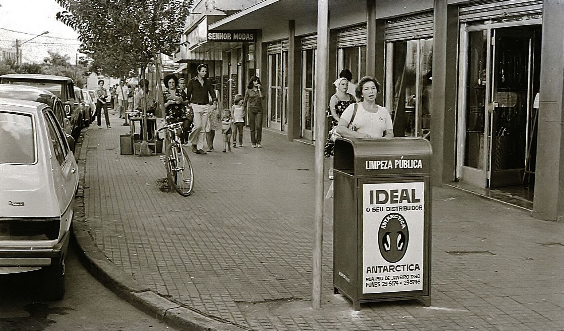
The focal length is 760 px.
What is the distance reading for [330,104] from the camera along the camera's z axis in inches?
519

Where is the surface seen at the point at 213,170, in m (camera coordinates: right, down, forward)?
(-1.34, 0.10, 14.81)

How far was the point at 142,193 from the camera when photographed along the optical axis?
11781mm

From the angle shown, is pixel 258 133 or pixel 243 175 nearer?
pixel 243 175

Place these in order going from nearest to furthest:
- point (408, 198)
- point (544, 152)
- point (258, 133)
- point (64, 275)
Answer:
1. point (408, 198)
2. point (64, 275)
3. point (544, 152)
4. point (258, 133)

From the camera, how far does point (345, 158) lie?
5988 millimetres

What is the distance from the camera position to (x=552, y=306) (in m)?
5.85

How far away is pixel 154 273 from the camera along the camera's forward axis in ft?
22.5

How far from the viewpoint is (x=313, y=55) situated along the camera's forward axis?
21422mm

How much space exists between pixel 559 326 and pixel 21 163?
4297 mm

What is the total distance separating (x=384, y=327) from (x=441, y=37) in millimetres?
7893

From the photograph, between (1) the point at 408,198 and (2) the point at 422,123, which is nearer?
(1) the point at 408,198

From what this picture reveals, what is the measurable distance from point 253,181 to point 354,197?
7.72 m

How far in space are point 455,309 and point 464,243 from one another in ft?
8.02

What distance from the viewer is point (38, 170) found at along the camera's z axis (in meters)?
6.00

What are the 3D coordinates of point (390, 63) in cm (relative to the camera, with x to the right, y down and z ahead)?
(220, -208, 1537)

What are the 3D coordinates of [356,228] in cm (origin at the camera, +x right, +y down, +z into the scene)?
(55, 46, 556)

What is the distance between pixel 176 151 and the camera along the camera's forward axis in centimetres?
1190

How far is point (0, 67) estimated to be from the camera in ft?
197

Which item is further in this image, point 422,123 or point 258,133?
point 258,133

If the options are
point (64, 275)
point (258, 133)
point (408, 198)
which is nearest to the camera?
point (408, 198)

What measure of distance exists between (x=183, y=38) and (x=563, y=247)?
115ft

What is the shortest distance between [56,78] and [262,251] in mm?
15555
